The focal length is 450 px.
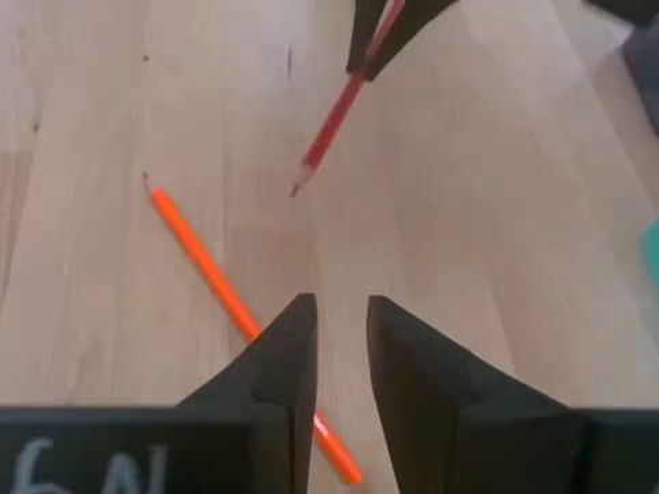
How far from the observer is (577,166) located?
0.309 m

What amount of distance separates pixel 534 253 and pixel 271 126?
171 mm

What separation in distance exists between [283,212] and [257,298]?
0.166ft

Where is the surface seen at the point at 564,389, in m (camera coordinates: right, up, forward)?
(0.119, -0.072, 0.232)

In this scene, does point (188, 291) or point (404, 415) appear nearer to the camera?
point (404, 415)

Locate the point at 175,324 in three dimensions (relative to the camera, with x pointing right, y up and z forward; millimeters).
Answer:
(-69, -35, 197)

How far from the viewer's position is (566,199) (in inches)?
11.51

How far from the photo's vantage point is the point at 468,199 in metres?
0.272

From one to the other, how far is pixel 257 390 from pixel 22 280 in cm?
17.9

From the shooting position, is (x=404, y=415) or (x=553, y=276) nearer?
(x=404, y=415)

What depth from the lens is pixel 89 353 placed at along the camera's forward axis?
0.599 ft

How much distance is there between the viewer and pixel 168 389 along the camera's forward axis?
18.4cm

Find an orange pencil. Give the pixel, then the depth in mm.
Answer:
[210,275], 208 mm

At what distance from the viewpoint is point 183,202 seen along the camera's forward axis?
224 mm

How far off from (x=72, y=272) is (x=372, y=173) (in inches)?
6.54

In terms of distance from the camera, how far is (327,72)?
11.45 inches

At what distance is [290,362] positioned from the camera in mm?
69
